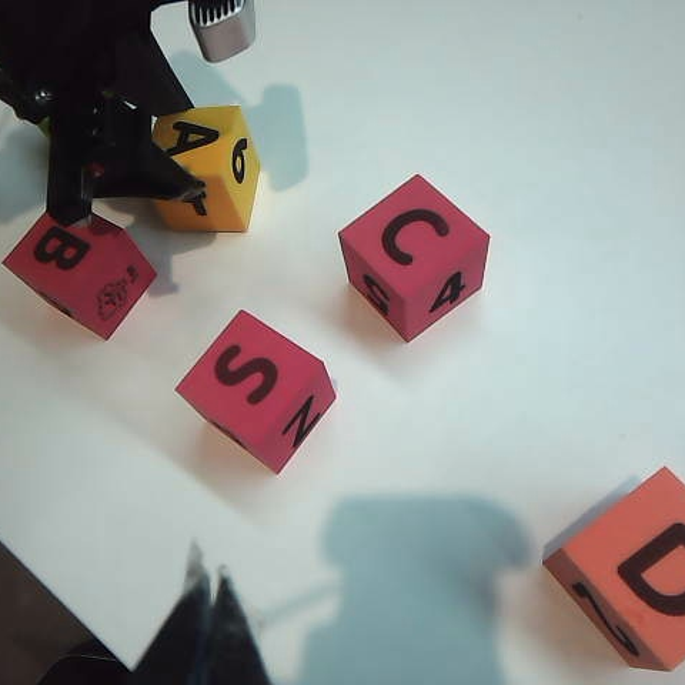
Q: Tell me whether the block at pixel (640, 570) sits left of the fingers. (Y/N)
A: N
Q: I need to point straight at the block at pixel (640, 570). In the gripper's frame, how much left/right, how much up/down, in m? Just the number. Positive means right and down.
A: (0.14, 0.11)
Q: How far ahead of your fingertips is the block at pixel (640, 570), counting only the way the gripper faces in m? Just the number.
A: 0.10
